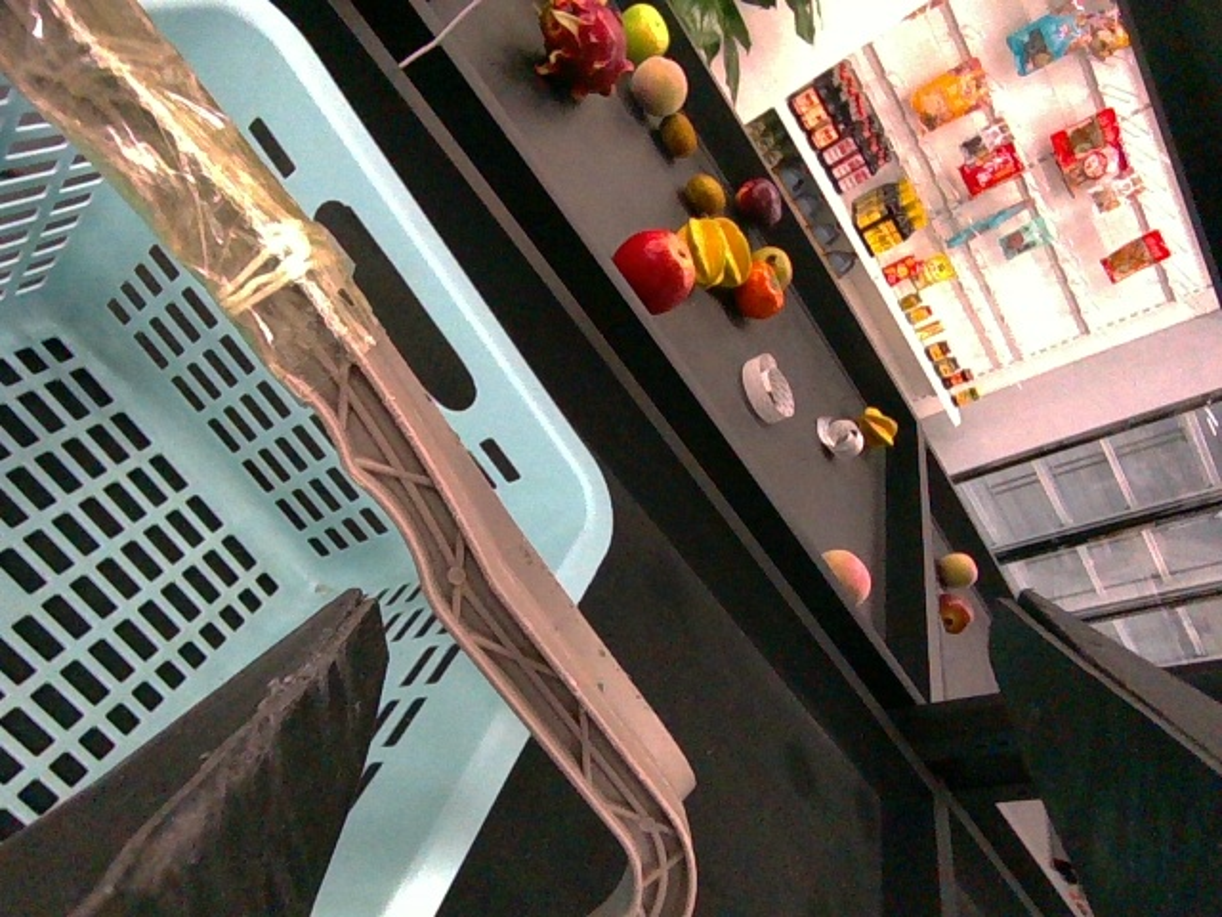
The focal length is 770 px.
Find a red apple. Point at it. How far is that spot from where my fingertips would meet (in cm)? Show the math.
Where the fingertips would meet: at (687, 607), depth ≈ 10.2 cm
Red apple: at (655, 266), depth ≈ 89.8 cm
Ahead = object depth - fingertip depth = 89.8 - 10.2 = 79.6 cm
Right of the fingertips ≈ 4.4 cm
Down from the fingertips ≈ -25.6 cm
Straight-line distance = √(ahead² + right² + down²) = √(79.6² + 4.4² + (-25.6)²) = 83.7 cm
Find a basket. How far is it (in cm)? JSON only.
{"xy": [184, 516], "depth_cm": 39.4}
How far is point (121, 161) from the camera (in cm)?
10.1
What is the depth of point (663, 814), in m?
0.138
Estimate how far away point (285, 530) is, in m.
0.423
